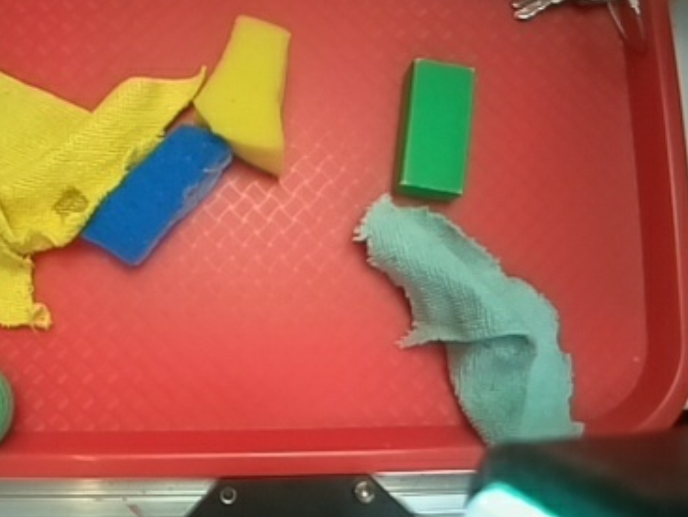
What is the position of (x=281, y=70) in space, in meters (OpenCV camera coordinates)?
(-0.029, -0.090, 0.302)

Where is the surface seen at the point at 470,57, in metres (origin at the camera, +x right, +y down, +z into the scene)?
(0.063, -0.101, 0.329)

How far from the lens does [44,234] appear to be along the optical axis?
0.875 ft

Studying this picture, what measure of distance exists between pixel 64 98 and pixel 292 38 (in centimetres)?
11.6

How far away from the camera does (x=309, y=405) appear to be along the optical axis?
0.29 m

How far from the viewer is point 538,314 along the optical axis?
30.8 centimetres

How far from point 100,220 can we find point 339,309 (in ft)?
0.39

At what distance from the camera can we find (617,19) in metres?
0.34

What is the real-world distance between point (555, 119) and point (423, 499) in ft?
0.65

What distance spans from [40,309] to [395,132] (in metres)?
0.19

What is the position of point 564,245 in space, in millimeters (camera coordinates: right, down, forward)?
(109, -6, 323)

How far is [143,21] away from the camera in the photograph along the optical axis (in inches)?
11.96

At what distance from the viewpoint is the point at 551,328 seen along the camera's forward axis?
308 mm

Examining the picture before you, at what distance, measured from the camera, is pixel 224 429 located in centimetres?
27.9

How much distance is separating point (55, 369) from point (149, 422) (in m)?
0.05

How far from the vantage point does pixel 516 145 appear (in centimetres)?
32.6

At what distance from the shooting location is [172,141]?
0.929 feet

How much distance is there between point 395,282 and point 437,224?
0.03m
